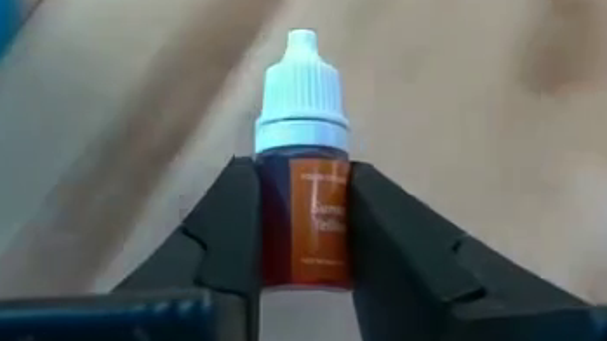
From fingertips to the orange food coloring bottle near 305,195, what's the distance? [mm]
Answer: 17 mm
